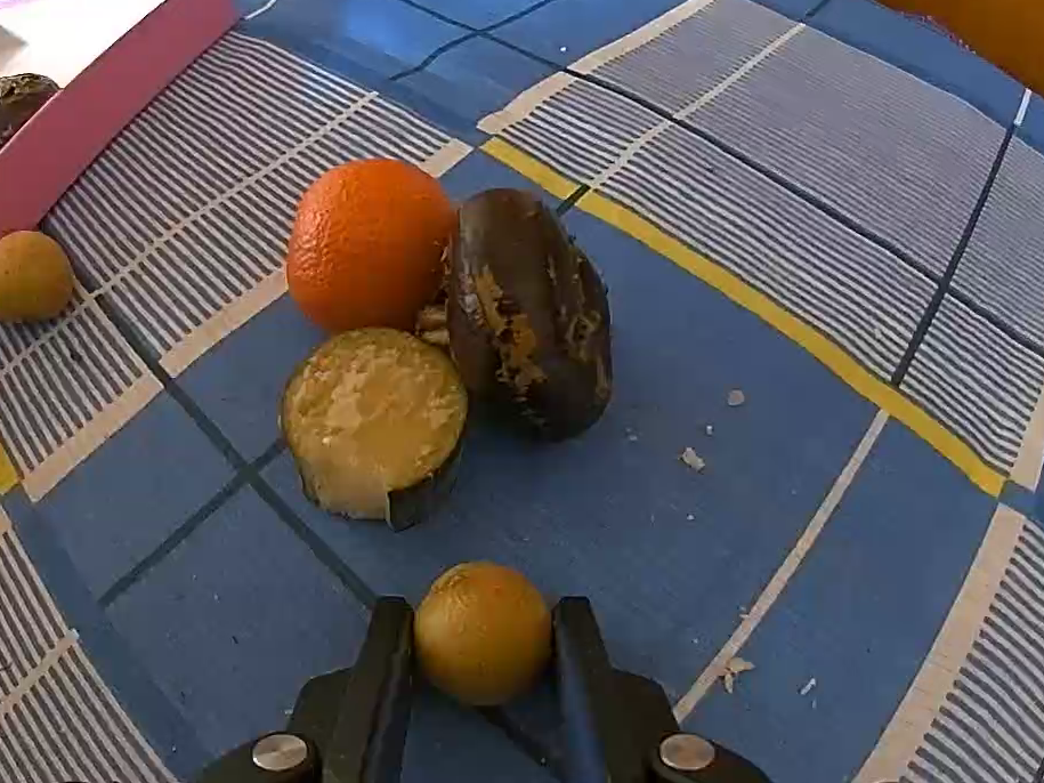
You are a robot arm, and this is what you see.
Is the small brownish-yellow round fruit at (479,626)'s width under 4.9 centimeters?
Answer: Yep.
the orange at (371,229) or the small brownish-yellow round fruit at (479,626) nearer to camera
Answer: The small brownish-yellow round fruit.
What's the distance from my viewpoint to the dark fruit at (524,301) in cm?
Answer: 11 centimeters.
